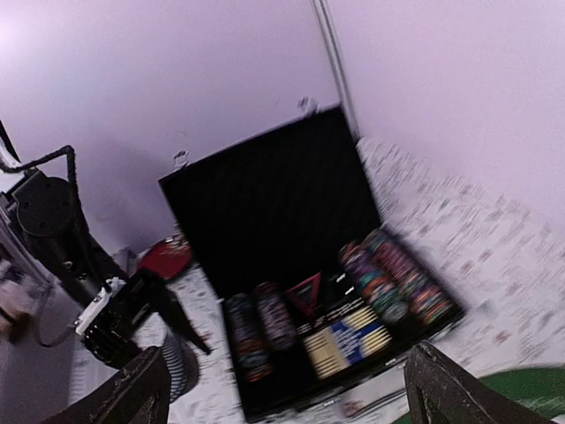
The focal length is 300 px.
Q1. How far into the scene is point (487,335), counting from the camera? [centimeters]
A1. approximately 28.2 cm

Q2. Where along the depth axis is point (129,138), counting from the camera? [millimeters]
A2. approximately 629 mm

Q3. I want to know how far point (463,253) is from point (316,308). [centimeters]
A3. approximately 23.2 cm

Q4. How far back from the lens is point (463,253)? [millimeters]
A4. approximately 389 mm

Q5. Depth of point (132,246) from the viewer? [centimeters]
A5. approximately 74.8 cm

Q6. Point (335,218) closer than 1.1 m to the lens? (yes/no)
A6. yes

